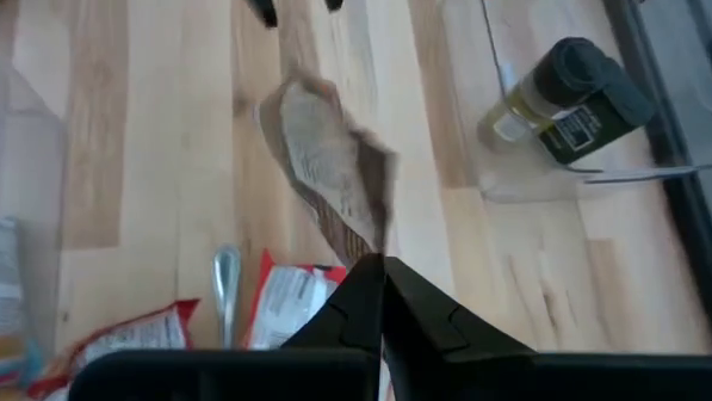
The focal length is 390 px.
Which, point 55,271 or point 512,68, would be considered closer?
point 55,271

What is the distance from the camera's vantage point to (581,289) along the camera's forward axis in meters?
0.34

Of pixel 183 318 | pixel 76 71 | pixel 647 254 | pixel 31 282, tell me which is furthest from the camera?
pixel 647 254

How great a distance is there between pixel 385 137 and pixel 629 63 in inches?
11.08

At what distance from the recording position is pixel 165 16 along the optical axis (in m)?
0.35

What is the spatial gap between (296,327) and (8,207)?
240mm

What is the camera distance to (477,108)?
0.37 m

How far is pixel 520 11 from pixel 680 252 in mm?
284

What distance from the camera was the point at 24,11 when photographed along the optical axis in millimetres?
331

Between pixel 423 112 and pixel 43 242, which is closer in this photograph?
pixel 43 242

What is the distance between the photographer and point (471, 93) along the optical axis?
37.8 cm

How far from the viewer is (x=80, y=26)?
33.5 centimetres

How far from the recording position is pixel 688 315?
34.8 cm

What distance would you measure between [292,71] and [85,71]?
0.18m

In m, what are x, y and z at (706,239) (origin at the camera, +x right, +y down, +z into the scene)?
(0.311, 0.034, 0.350)

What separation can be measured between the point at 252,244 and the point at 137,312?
0.315 feet

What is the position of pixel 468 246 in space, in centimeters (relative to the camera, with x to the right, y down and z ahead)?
(9.6, 3.9, 33.5)

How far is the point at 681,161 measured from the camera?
0.37m

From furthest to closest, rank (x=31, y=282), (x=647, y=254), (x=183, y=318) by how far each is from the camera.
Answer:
(x=647, y=254), (x=31, y=282), (x=183, y=318)

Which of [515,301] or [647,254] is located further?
[647,254]

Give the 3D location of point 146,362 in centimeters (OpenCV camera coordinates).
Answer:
(-1.9, 1.4, 3.3)

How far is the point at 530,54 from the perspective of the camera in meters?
0.40

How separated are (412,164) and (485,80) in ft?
0.40
